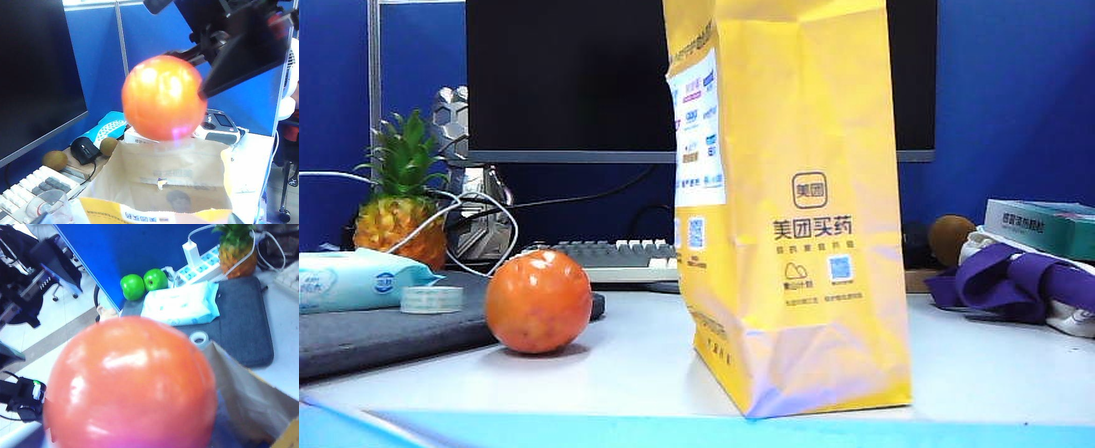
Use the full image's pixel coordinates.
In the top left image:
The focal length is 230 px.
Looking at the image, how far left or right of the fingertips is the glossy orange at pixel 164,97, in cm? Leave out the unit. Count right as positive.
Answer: +1.1
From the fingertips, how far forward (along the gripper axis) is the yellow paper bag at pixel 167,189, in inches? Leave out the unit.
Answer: 7.0
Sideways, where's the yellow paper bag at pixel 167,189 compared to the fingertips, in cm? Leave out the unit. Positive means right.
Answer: +1.6
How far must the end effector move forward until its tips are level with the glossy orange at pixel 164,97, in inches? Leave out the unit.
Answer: 4.3
